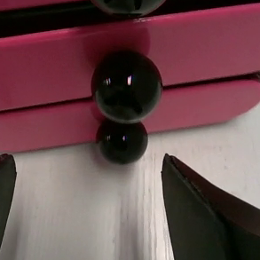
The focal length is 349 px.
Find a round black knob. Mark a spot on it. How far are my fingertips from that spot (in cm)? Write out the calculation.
Where the fingertips would meet: pixel (87, 164), depth ≈ 14.9 cm
Round black knob: pixel (126, 87), depth ≈ 13.7 cm
Ahead = object depth − fingertip depth = 13.7 − 14.9 = -1.2 cm
Right of the fingertips ≈ 1.6 cm
Down from the fingertips ≈ -3.1 cm
Distance = √(ahead² + right² + down²) = √((-1.2)² + 1.6² + (-3.1)²) = 3.7 cm
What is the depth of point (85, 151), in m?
0.236
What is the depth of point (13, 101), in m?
0.171
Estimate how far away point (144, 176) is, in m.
0.228
